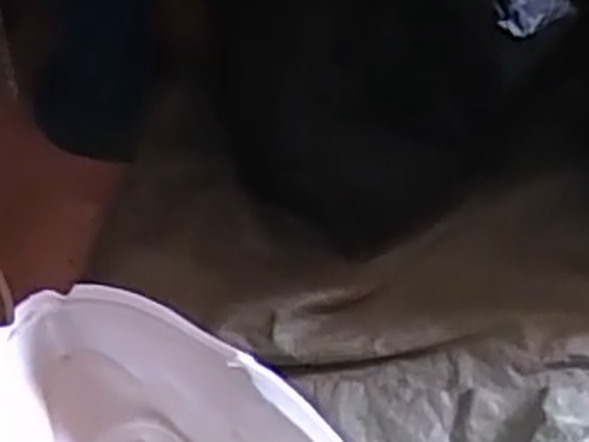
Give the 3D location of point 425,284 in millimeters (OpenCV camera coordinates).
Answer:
(137, 66, 1014)

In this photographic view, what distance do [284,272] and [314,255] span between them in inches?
1.66

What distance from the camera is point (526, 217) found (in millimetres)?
1075

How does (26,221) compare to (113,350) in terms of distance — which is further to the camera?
(26,221)

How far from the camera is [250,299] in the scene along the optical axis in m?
1.002

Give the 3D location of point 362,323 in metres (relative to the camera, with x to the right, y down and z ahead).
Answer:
(0.069, 0.104, 0.976)

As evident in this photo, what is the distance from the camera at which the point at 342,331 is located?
3.172 feet

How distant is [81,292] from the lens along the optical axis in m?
0.518

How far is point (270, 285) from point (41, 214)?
0.297m

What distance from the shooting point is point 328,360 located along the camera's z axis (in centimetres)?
95.2

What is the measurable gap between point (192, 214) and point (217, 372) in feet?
1.793

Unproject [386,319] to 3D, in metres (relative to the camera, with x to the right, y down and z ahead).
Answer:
(0.094, 0.101, 0.986)

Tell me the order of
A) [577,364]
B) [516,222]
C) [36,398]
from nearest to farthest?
[36,398]
[577,364]
[516,222]

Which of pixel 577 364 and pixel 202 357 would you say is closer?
pixel 202 357

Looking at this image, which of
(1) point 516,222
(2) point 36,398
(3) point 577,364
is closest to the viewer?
(2) point 36,398

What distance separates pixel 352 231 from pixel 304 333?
171mm

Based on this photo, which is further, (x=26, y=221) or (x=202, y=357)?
(x=26, y=221)

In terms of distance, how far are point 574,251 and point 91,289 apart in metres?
0.673

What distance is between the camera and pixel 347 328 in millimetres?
971

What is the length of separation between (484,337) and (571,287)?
4.39 inches

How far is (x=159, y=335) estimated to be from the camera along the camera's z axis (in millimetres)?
520

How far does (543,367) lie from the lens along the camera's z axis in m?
0.967

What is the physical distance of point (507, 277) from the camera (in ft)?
3.358
